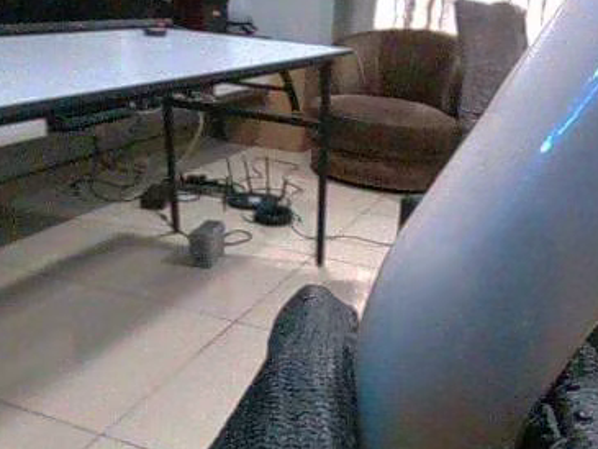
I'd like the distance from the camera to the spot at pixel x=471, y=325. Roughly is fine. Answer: 63 mm.
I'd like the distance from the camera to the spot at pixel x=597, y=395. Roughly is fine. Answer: 67 mm.
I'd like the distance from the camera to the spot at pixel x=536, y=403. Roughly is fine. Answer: 65 mm.
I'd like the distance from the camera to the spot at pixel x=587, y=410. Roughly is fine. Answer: 64 mm.
